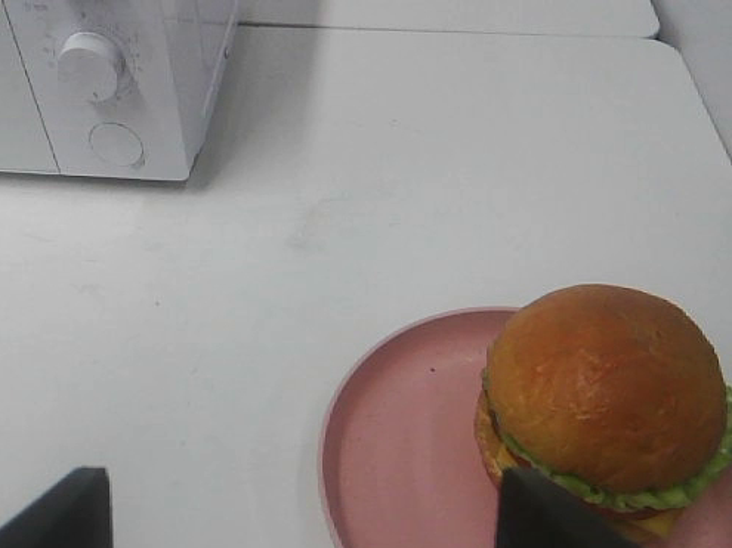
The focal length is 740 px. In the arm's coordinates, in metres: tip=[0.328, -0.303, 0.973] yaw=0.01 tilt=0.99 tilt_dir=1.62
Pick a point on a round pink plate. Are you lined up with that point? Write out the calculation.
Round pink plate: at (410, 489)
Where the gripper would land, going straight down: below the image
Gap right in the image: about 0.043 m
Gap up in the image: about 0.107 m
Image right, in the arm's axes = (cos(yaw), sin(yaw)) = (cos(0.01), sin(0.01)) = (1.000, 0.010)
Image up, in the arm's axes = (-sin(yaw), cos(yaw)) = (-0.010, 1.000)
Move = gap right * image right + gap up * image up = 0.043 * (1.000, 0.010) + 0.107 * (-0.010, 1.000) = (0.042, 0.107) m
New position = tip + move = (0.328, -0.303) + (0.042, 0.107) = (0.370, -0.196) m
Length of the move = sqrt(0.042^2 + 0.107^2) = 0.115 m
Lined up (within 0.02 m)? 0.115 >= 0.02, so no
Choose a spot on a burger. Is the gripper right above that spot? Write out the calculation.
Burger: at (605, 390)
Where the gripper would land, going straight down: below the image
Gap right in the image: about 0.107 m
Gap up in the image: about 0.097 m
Image right, in the arm's axes = (cos(yaw), sin(yaw)) = (cos(0.01), sin(0.01)) = (1.000, 0.010)
Image up, in the arm's axes = (-sin(yaw), cos(yaw)) = (-0.010, 1.000)
Move = gap right * image right + gap up * image up = 0.107 * (1.000, 0.010) + 0.097 * (-0.010, 1.000) = (0.106, 0.098) m
New position = tip + move = (0.328, -0.303) + (0.106, 0.098) = (0.434, -0.205) m
Length of the move = sqrt(0.106^2 + 0.098^2) = 0.144 m
Lined up (within 0.02 m)? 0.144 >= 0.02, so no
